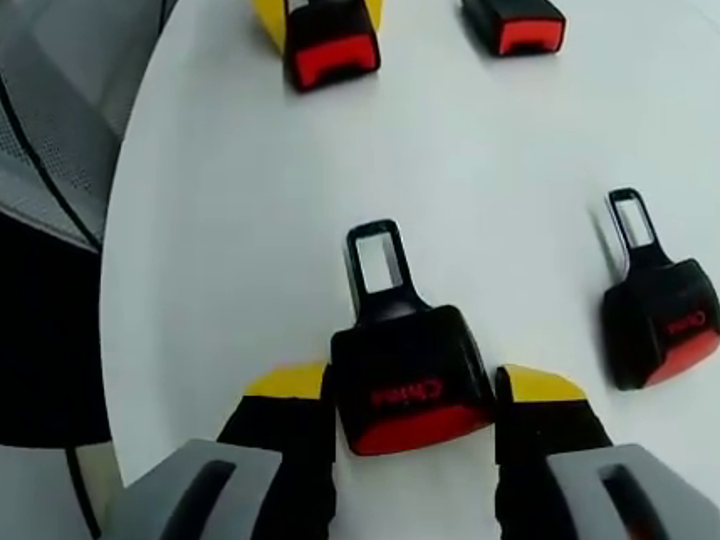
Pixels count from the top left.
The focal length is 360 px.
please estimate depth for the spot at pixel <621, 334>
~0.111 meters

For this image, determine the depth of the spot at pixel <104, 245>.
~0.179 meters

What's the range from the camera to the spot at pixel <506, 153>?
~0.159 meters

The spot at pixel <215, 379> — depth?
~0.145 meters

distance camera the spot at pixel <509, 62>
~0.178 meters

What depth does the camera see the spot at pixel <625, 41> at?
~0.174 meters

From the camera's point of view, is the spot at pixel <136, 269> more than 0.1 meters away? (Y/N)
Y

